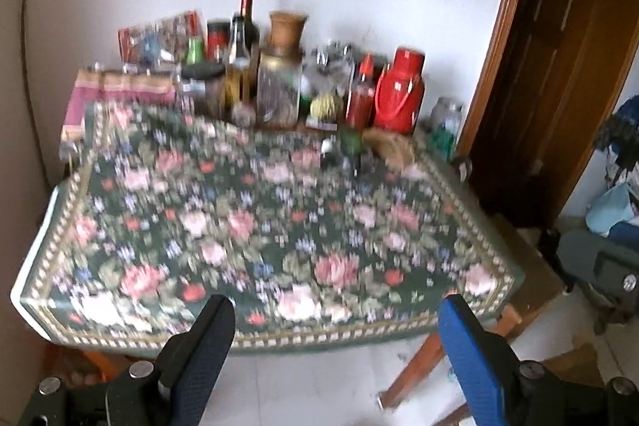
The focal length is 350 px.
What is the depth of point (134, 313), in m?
0.362
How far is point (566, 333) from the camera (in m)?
1.250
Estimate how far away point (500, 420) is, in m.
0.068
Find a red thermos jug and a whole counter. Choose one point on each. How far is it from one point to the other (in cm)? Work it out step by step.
Red thermos jug: at (399, 88), depth: about 69.7 cm
Whole counter: at (246, 232), depth: about 48.7 cm
Gap in the image plane: about 39.3 cm
Depth gap = 69.7 - 48.7 = 21.0 cm
Straight-line distance = sqrt(gap in the image plane^2 + depth gap^2) = sqrt(39.3^2 + 21.0^2) = 44.6 cm
